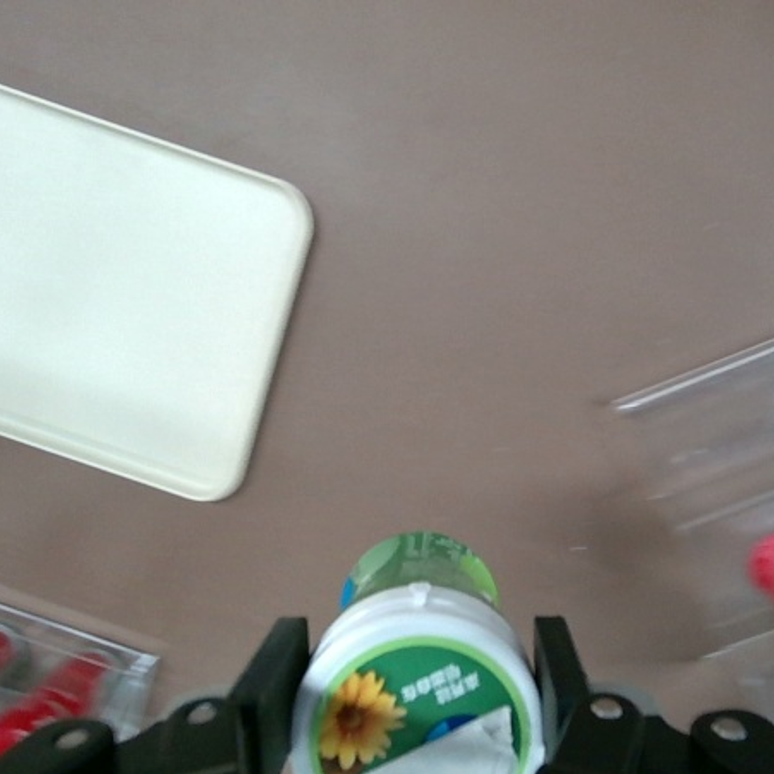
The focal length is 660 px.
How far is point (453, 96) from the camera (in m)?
0.50
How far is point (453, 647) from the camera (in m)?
0.14
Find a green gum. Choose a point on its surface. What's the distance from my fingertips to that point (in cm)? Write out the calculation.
Where the fingertips would meet: pixel (423, 640), depth ≈ 15.5 cm
Green gum: pixel (417, 695), depth ≈ 13.5 cm
Forward = object depth - fingertip depth = 13.5 - 15.5 = -2.0 cm
Right of the fingertips ≈ 0.0 cm
Down from the fingertips ≈ 0.5 cm
Distance = sqrt(forward^2 + right^2 + down^2) = sqrt((-2.0)^2 + 0.0^2 + 0.5^2) = 2.1 cm
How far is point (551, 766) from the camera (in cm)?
8.4
